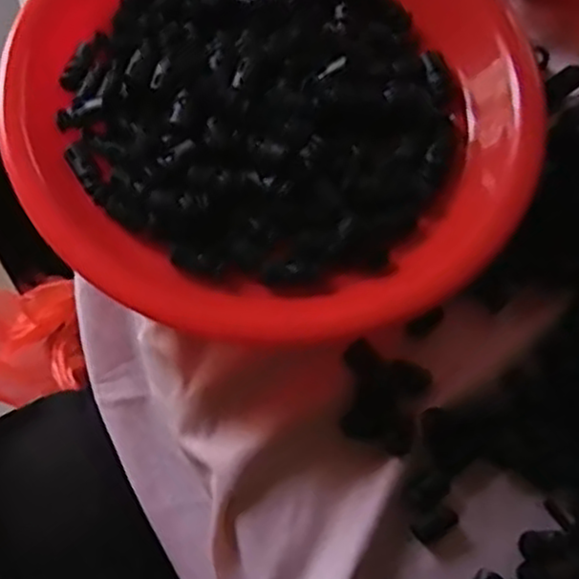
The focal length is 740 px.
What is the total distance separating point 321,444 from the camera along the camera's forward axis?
36.0cm

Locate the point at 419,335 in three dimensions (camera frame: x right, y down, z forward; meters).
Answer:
(0.063, 0.025, 0.390)

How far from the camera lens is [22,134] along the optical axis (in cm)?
35.3

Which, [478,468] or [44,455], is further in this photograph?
[44,455]

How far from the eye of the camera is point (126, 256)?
347mm

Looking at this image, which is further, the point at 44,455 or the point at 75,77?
the point at 44,455

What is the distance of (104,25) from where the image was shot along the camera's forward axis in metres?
0.398

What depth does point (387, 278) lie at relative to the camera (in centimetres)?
36.1

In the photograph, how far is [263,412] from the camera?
1.172 feet

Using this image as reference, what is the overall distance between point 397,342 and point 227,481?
4.38 inches

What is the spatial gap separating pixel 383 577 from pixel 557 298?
0.165 m

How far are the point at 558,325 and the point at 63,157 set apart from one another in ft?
0.846

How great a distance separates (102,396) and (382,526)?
0.170 metres

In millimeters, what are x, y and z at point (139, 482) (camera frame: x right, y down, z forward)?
(-84, 108, 399)

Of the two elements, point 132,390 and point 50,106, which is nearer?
point 50,106

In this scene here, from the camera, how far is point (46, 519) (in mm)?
405

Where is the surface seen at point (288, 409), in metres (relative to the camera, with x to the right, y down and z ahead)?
(-0.002, 0.059, 0.359)

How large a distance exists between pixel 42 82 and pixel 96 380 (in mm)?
162

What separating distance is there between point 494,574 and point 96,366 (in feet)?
0.753

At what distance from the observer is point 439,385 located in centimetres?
37.7

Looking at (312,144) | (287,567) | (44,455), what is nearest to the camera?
(287,567)

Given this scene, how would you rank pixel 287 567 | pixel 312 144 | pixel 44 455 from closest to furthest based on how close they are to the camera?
pixel 287 567 < pixel 312 144 < pixel 44 455

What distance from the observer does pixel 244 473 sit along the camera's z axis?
344 millimetres
